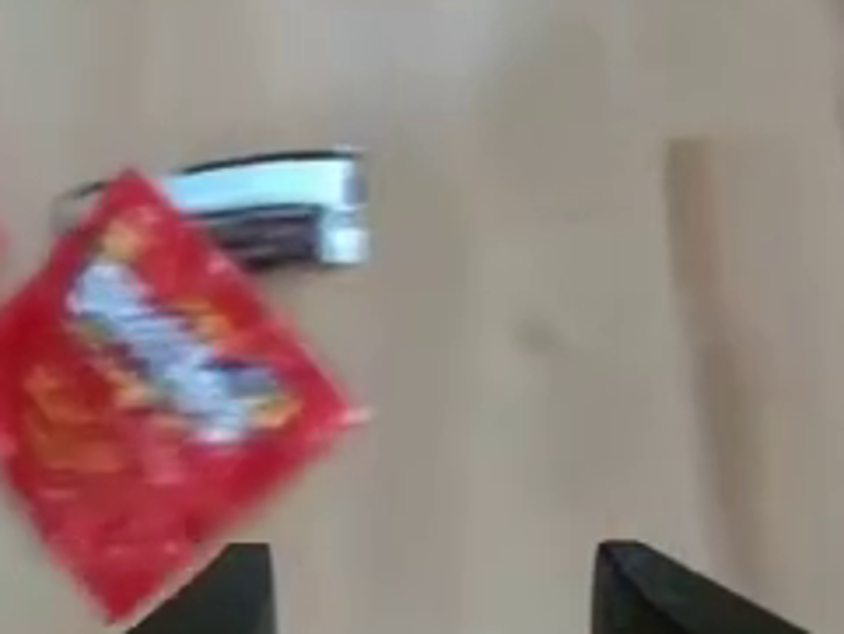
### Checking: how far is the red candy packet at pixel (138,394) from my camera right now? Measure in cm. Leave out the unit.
26.1

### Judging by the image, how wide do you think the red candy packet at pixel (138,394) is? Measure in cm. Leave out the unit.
7.2

